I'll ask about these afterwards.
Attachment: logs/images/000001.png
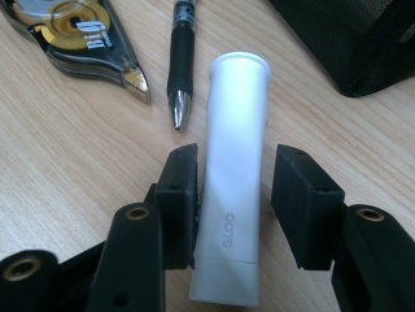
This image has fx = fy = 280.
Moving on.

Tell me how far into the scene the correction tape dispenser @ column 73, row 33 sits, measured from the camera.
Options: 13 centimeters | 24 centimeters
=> 13 centimeters
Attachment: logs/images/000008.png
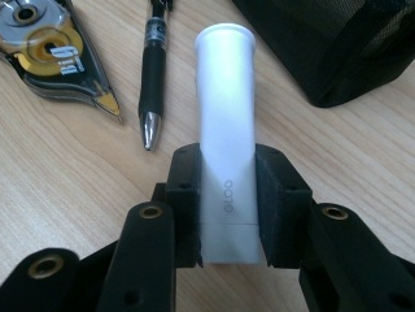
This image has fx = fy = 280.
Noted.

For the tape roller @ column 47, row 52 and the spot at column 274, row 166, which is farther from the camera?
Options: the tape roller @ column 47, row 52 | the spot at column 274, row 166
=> the tape roller @ column 47, row 52
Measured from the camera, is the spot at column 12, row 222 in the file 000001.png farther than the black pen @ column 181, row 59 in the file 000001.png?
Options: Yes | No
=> No
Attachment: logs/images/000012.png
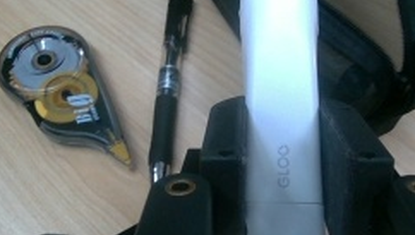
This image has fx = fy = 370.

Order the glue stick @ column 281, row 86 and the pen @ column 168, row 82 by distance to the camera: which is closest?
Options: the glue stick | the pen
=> the glue stick
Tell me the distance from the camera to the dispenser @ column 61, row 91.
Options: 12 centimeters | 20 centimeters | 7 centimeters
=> 20 centimeters
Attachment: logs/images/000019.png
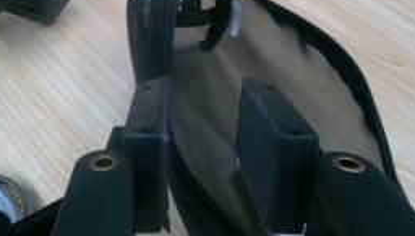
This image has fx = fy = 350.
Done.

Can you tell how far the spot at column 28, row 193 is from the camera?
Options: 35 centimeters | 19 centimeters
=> 19 centimeters
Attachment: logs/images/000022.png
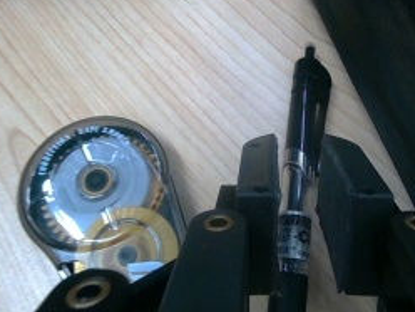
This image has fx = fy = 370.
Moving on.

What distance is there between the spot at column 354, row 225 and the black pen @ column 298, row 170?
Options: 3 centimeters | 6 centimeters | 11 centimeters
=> 3 centimeters
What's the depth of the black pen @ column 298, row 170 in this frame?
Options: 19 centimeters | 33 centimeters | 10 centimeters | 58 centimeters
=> 10 centimeters
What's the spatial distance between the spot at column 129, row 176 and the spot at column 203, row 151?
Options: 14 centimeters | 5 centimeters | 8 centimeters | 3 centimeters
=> 3 centimeters
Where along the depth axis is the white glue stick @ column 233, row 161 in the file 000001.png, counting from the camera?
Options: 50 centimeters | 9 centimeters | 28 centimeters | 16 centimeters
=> 9 centimeters
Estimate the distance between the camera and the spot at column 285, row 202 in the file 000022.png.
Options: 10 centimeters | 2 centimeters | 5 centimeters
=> 10 centimeters
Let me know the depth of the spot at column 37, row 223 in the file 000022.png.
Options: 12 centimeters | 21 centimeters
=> 12 centimeters
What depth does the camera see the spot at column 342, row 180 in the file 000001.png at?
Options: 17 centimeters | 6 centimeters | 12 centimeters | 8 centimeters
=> 12 centimeters
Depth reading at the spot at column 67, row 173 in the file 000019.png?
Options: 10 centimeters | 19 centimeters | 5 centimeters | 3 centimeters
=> 19 centimeters
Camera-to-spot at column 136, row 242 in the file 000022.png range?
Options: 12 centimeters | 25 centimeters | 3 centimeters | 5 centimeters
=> 12 centimeters
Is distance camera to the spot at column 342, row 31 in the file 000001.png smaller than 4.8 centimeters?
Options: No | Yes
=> No
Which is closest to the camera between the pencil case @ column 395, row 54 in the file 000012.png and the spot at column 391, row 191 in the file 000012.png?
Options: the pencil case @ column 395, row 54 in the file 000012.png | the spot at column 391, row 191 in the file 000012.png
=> the spot at column 391, row 191 in the file 000012.png
